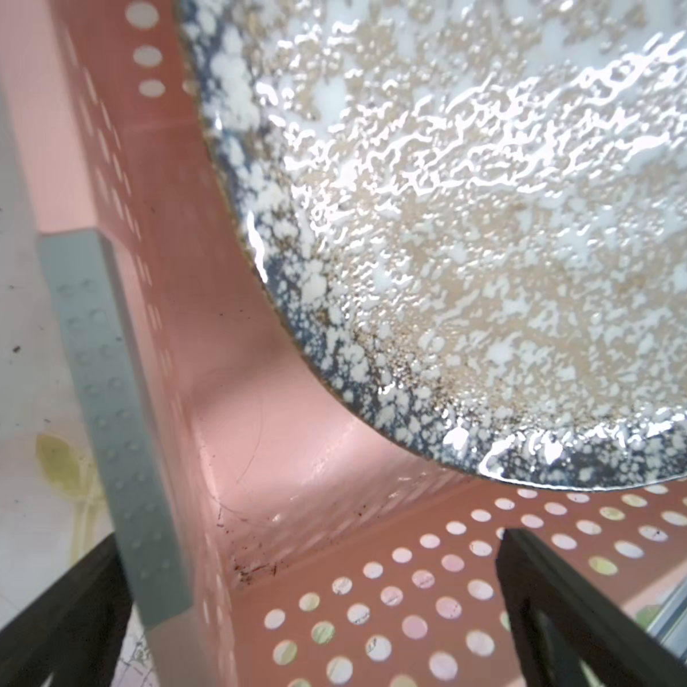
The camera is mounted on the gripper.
How far laterally do the gripper fingers have to travel to be aligned with the speckled glazed plate at [552, 204]?
A. 7.0 cm to the left
B. 7.0 cm to the right
-> B
Along the gripper's pointing direction, how far is the fingertip plane from the speckled glazed plate at [552, 204]?
A. 2.6 cm
B. 5.8 cm
C. 3.9 cm
D. 8.7 cm
-> B
Robot, how far up or down in your own frame do you need to shift to line up with the speckled glazed plate at [552, 204]?
A. 6.9 cm up
B. 6.9 cm down
-> A
sideways offset the perforated pink basket at [339, 542] vs gripper
Report lengths in centimeters.
-> 0.9 cm to the right.
